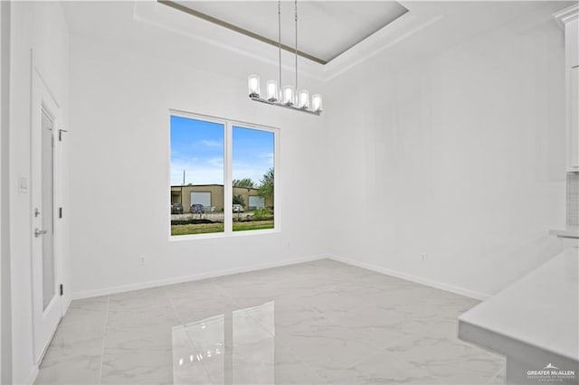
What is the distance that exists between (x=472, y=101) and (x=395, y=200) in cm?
161

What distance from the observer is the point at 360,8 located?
3.43 metres

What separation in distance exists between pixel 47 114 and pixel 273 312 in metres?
2.73

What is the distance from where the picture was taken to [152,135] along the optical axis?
13.0ft

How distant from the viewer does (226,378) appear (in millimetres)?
1971

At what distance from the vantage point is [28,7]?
195 cm

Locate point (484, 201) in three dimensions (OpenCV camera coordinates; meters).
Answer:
(2.27, 0.11, 3.49)

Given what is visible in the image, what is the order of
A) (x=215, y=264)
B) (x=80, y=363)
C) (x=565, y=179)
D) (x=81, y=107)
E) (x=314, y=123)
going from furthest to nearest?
(x=314, y=123) → (x=215, y=264) → (x=81, y=107) → (x=565, y=179) → (x=80, y=363)

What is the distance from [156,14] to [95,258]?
287cm

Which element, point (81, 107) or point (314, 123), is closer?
point (81, 107)

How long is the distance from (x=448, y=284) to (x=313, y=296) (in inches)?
68.6

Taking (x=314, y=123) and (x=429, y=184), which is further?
(x=314, y=123)

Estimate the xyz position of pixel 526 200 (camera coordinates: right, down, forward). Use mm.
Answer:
(2496, 81, 3166)

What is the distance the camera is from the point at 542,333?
49 centimetres

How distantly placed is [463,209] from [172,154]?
13.0 ft

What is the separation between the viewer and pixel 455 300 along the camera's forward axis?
11.3 feet

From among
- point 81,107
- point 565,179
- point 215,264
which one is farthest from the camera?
point 215,264

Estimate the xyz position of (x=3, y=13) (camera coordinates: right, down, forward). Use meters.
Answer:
(-1.53, -0.96, 1.60)

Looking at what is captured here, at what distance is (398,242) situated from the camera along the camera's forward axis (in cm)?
442

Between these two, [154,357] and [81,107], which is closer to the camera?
[154,357]

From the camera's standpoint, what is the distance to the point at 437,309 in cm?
317

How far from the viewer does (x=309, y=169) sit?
18.3ft

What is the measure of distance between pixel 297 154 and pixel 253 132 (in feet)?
2.87
